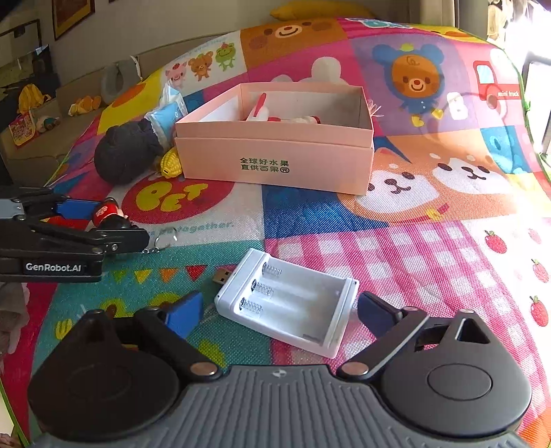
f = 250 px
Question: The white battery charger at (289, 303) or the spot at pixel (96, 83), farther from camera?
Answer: spot at pixel (96, 83)

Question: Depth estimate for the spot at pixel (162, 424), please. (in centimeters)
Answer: 3.5

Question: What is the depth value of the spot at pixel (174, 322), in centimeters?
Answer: 9.4

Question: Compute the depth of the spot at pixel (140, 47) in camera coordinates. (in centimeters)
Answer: 108.1

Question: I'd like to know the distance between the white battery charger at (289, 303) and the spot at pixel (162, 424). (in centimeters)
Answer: 11.6

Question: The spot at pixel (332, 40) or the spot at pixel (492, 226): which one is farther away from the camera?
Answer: spot at pixel (332, 40)

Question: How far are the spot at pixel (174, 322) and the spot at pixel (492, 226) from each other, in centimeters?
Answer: 28.6

